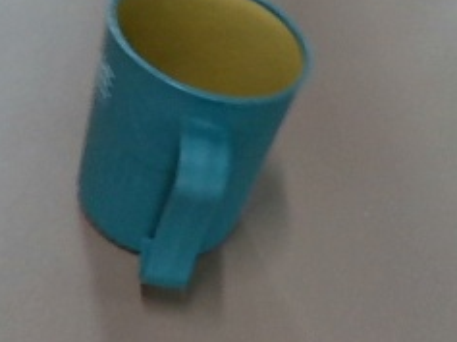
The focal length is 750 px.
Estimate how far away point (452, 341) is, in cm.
35.1
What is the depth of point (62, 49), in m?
0.405
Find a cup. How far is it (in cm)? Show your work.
Position in the image: (195, 116)
Opposite edges: (94, 88), (261, 168)
Size in pixels = √((261 − 94)² + (168 − 88)²) = 185 px
Physical size ≈ 7.2 cm
Depth = focal length × physical size ÷ size in pixels = 750 × 7.2 ÷ 185 = 29.2 cm
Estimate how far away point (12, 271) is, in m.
0.301
